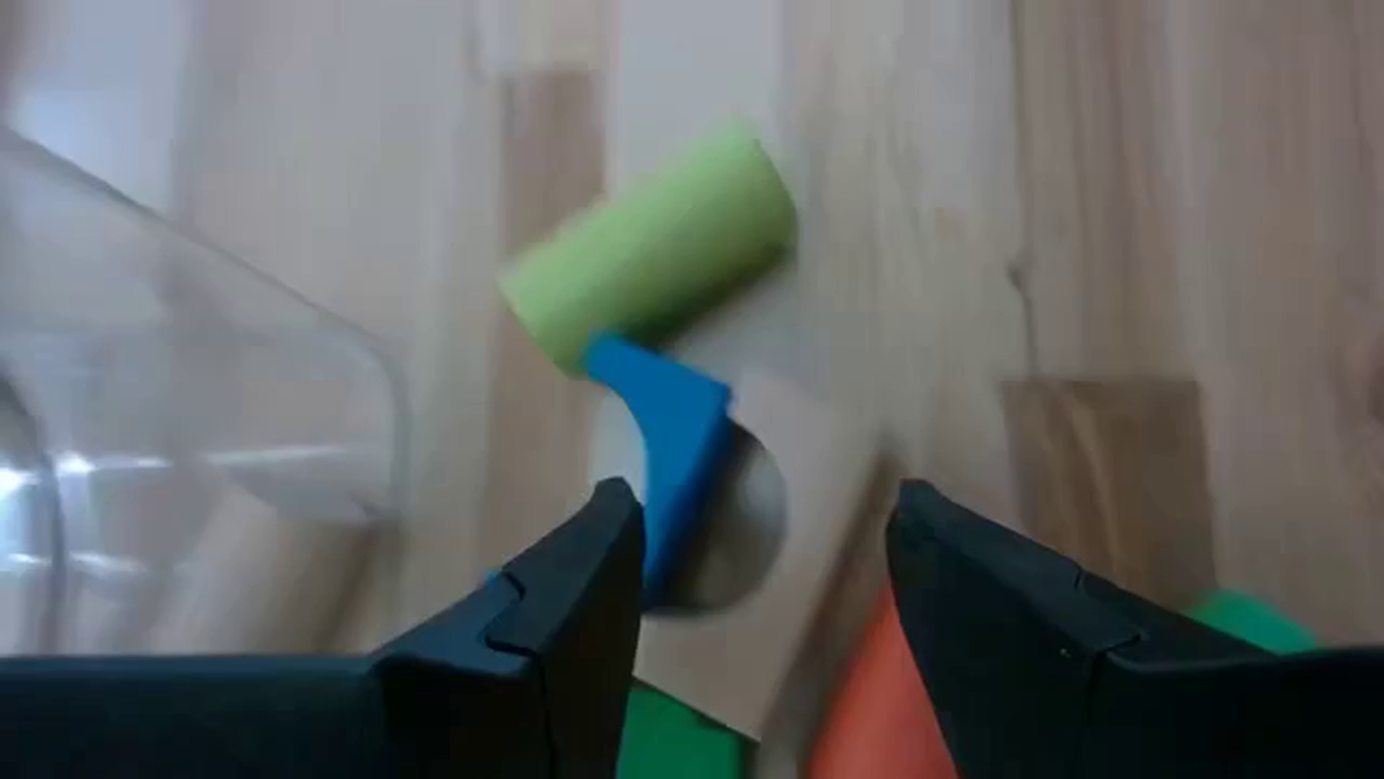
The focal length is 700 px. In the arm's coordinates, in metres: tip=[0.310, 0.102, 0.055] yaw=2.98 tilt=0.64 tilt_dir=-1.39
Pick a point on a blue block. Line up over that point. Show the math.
Blue block: pixel (673, 444)
Where the gripper would land: (780, 526)
Gap right in the picture ≈ -0.019 m
Gap up in the picture ≈ 0.016 m
Picture right, in the arm's axes = (cos(yaw), sin(yaw)) = (cos(2.98), sin(2.98)) = (-0.987, 0.161)
Picture up, in the arm's axes = (-sin(yaw), cos(yaw)) = (-0.161, -0.987)
Move = gap right × picture right + gap up × picture up = -0.019 × (-0.987, 0.161) + 0.016 × (-0.161, -0.987) = (0.016, -0.019) m
New position = tip + move = (0.310, 0.102) + (0.016, -0.019) = (0.326, 0.083) m
Length of the move = √(0.016² + (-0.019)²) = 0.025 m
Lined up before the move (within 0.02 m)? 0.025 ≥ 0.02, so no
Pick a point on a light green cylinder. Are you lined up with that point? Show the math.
Light green cylinder: pixel (649, 241)
Where the gripper would land: (780, 526)
Gap right in the picture ≈ -0.024 m
Gap up in the picture ≈ 0.058 m
Picture right, in the arm's axes = (cos(yaw), sin(yaw)) = (cos(2.98), sin(2.98)) = (-0.987, 0.161)
Picture up, in the arm's axes = (-sin(yaw), cos(yaw)) = (-0.161, -0.987)
Move = gap right × picture right + gap up × picture up = -0.024 × (-0.987, 0.161) + 0.058 × (-0.161, -0.987) = (0.014, -0.061) m
New position = tip + move = (0.310, 0.102) + (0.014, -0.061) = (0.324, 0.041) m
Length of the move = √(0.014² + (-0.061)²) = 0.063 m
Lined up (within 0.02 m)? 0.063 ≥ 0.02, so no
